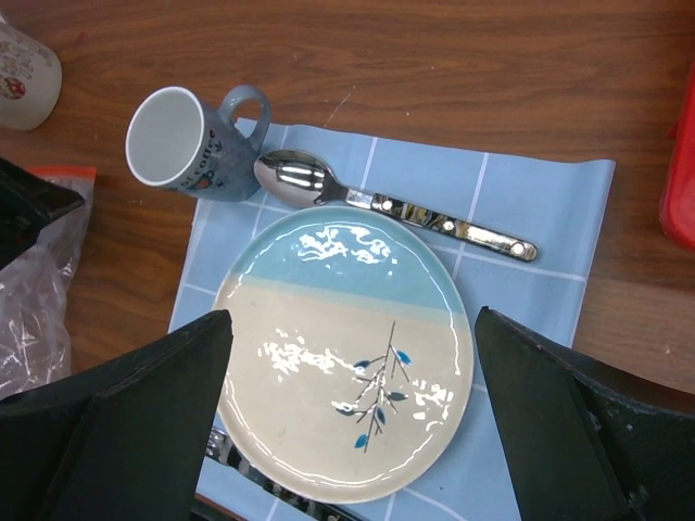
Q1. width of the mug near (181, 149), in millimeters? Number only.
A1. 65

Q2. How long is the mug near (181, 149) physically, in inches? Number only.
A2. 3.7

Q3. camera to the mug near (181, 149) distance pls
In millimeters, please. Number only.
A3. 307

